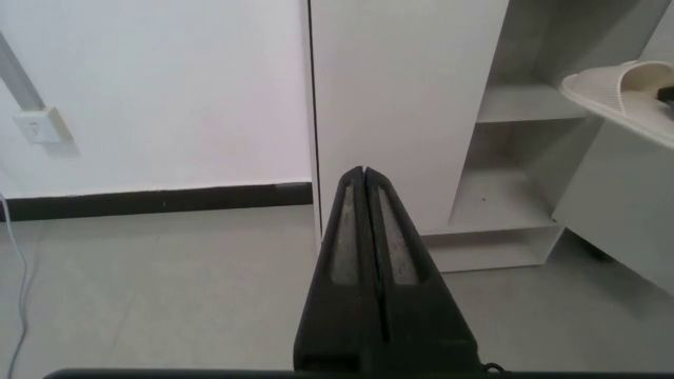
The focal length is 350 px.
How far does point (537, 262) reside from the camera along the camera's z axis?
0.726 meters

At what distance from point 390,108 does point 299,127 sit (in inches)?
12.29

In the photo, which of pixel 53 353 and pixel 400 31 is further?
pixel 53 353

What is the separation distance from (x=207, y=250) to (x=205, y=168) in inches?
7.15

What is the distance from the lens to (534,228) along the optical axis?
2.315ft

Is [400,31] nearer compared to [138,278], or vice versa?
[400,31]

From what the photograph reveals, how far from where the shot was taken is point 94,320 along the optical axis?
63.3cm

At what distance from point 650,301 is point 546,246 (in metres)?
0.225

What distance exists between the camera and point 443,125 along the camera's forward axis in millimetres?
482

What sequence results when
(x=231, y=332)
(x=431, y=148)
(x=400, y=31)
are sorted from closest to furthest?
1. (x=400, y=31)
2. (x=431, y=148)
3. (x=231, y=332)

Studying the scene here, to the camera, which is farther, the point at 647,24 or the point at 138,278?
the point at 138,278

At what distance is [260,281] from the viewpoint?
691 mm

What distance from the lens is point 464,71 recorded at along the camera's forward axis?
0.433m

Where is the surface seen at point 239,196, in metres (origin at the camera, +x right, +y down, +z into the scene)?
(-0.228, 0.003, 0.808)

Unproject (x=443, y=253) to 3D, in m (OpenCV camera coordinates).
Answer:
(0.229, 0.124, 0.723)

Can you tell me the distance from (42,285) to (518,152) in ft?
3.446

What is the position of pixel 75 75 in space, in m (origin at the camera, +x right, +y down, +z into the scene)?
(-0.486, -0.223, 0.626)

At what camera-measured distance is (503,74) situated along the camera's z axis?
68.9 cm

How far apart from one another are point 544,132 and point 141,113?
0.803 metres

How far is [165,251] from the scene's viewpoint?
0.743 m

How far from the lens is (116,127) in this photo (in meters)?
0.691

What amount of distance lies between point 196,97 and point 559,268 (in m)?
0.841

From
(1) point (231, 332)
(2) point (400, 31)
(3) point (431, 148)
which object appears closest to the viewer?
(2) point (400, 31)
